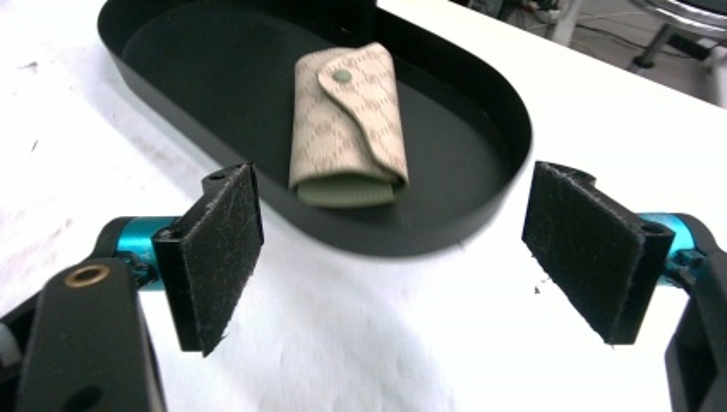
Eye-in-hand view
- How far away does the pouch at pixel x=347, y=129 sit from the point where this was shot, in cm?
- 19.1 centimetres.
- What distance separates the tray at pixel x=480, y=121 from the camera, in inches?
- 9.4 inches.
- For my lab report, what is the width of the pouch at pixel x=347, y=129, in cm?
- 5.9 centimetres.
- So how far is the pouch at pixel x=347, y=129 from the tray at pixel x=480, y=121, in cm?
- 9.8 centimetres.
